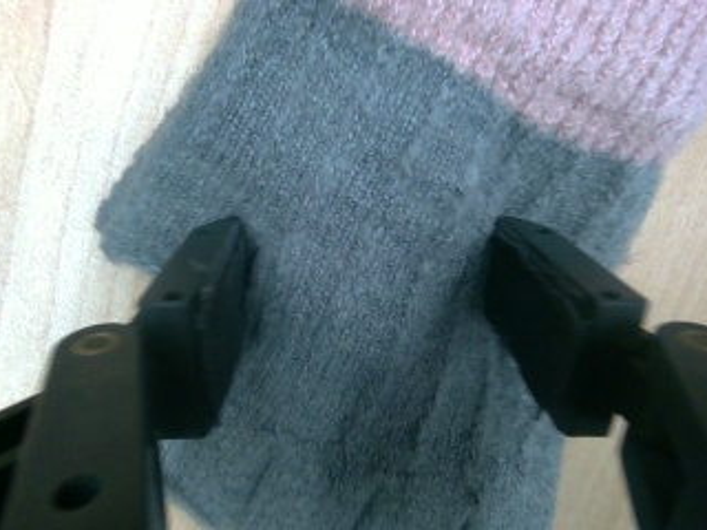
(1) please estimate depth for the knitted glove at (398,221)
Answer in centimetres.
Solution: 9.5
(2) So how far away from us is the spot at pixel (566,160) in this picture, in centimetres?
Solution: 9.9
(3) Tell me whether the spot at pixel (544,301) is closer to the camera than the spot at pixel (18,113).
Solution: yes
(4) What's the spatial distance between the knitted glove at (398,221) and the spot at pixel (18,113), in centimetres?
Solution: 8.4
(5) Judging from the image, how far is the spot at pixel (396,442) from the spot at pixel (226,124), in centimetres?
Solution: 7.3
